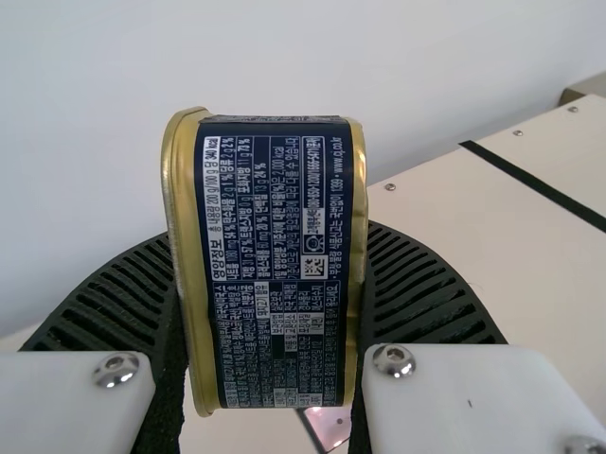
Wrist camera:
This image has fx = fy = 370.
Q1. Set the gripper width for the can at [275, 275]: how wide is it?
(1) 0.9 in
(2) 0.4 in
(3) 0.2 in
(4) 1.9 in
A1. 4

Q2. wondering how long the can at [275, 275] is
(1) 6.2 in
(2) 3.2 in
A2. 2

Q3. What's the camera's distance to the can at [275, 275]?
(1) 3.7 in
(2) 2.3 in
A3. 1

